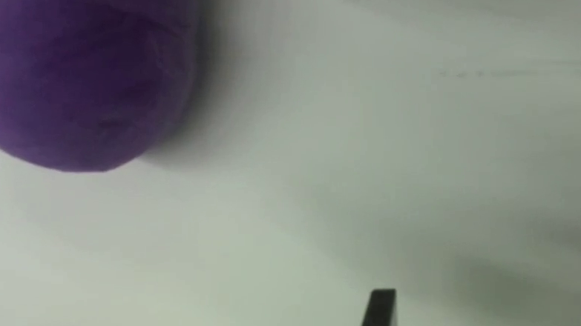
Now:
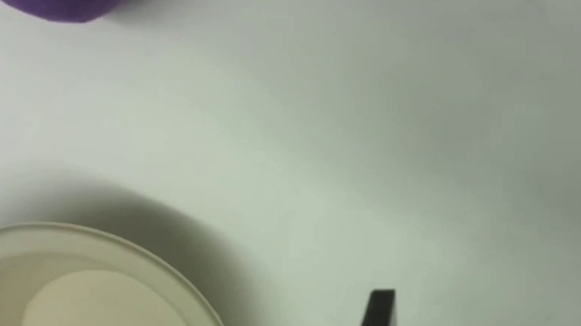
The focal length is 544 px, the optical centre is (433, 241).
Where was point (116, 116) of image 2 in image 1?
[150, 278]
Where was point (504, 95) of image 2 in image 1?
out of view
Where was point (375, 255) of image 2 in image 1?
out of view
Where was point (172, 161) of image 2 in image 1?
out of view
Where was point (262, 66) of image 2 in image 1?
[329, 210]
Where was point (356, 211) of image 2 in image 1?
out of view
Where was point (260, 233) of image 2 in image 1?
out of view
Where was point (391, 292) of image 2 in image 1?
on the gripper
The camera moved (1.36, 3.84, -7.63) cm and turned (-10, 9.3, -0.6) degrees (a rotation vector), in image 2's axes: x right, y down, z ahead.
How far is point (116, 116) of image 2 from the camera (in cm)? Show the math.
In image 1: (150, 278)
Lens distortion: small
Without the rotation = (150, 278) rotated by (10, -9.3, 0.6) degrees = (25, 178)
Shift in x = 25 - 116 = -91 px
Pixels from centre = 25 - 433 = -408 px
Depth = (focal length * move right - pixels from centre * move ahead) / shift = (544 * 1.36 - (-408) * (-7.63)) / (-91) = (739.84 - 3113.04) / (-91) = -2373.2 / (-91) = 26.1 cm
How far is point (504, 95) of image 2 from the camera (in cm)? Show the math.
In image 1: out of view, so can't triangulate
Depth ≈ 26.6 cm
